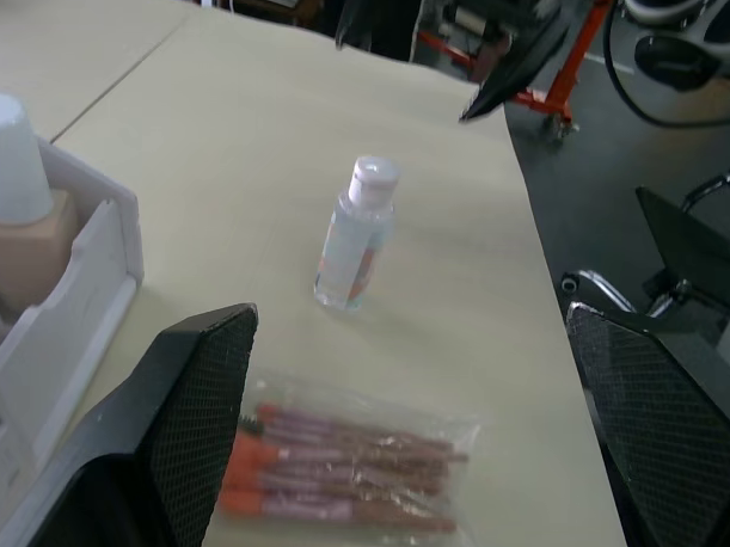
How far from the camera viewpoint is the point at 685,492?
6.6 centimetres

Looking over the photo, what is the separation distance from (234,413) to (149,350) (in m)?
0.022

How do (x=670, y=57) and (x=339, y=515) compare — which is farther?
(x=670, y=57)

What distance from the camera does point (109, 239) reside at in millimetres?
225

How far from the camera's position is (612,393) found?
0.278 feet

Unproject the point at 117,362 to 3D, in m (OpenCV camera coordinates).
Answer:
(-0.126, 0.045, 0.244)

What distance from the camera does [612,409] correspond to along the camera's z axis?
0.085 metres

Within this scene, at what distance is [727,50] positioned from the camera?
0.965 ft

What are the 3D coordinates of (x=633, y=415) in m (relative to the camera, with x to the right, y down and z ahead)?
(0.045, 0.024, 0.078)

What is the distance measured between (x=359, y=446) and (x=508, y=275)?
0.602 feet

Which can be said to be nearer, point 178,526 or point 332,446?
point 178,526

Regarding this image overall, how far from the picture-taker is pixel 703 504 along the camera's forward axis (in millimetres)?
63

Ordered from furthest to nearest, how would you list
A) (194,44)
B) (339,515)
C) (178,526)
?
1. (194,44)
2. (339,515)
3. (178,526)

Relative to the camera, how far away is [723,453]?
6.0 centimetres

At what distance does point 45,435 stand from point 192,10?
1.862 feet

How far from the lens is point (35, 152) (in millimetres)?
188

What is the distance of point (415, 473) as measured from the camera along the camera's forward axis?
0.233 meters

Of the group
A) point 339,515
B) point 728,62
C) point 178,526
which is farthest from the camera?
point 728,62

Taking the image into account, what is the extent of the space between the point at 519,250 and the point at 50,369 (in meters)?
0.320

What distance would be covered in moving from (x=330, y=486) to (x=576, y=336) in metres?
0.162

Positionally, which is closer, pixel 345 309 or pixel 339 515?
pixel 339 515

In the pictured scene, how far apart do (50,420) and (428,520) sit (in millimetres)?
167

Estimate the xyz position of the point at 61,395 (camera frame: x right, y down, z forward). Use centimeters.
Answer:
(-12.7, 5.1, 19.9)
